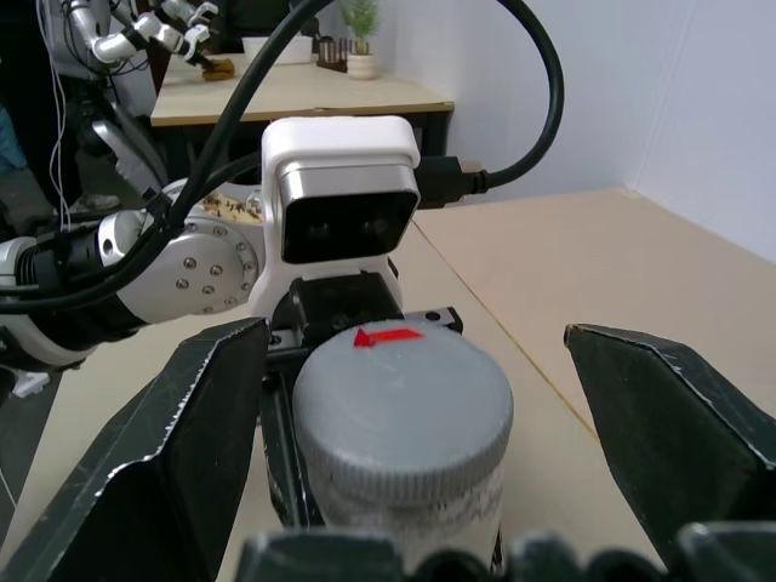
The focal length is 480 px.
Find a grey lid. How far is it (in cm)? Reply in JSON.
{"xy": [400, 406], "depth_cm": 9.2}
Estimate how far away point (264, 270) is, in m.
0.173
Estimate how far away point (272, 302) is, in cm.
17.7
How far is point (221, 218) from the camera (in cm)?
22.6
